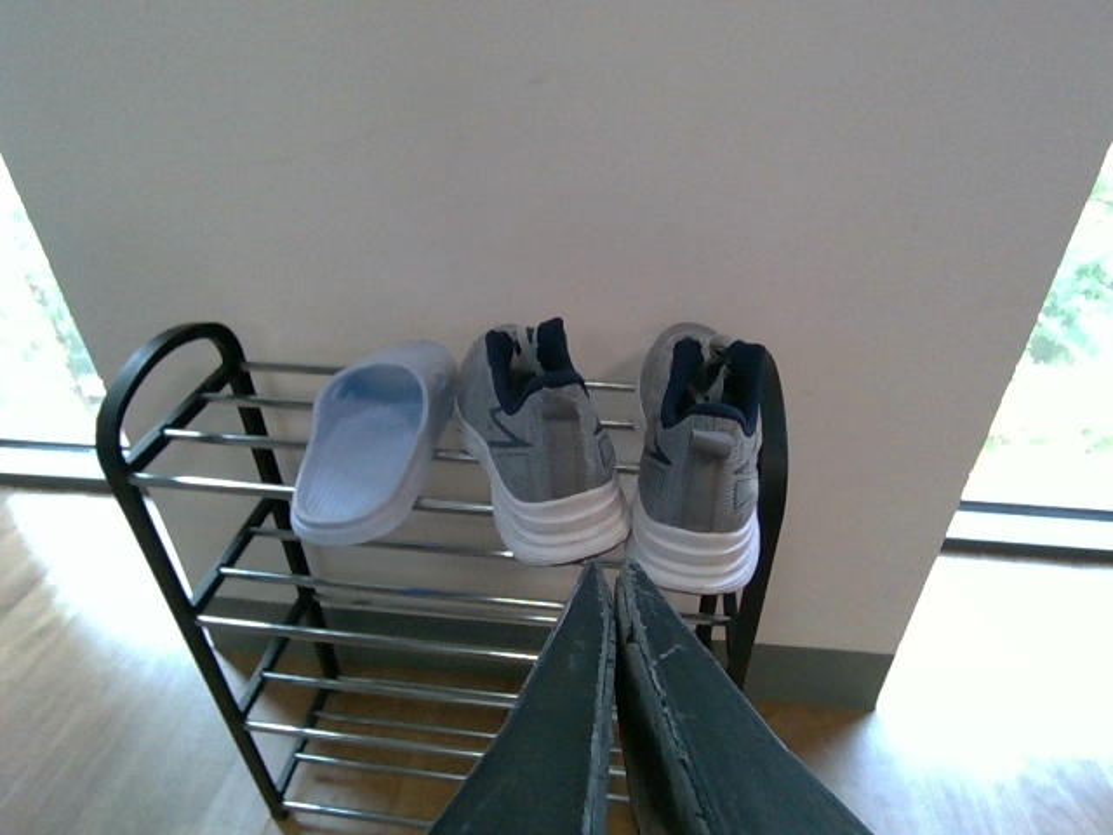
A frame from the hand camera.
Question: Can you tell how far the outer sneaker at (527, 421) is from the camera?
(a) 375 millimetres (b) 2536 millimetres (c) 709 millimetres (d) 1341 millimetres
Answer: a

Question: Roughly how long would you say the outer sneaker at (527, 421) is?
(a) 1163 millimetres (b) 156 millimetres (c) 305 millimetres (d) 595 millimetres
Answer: b

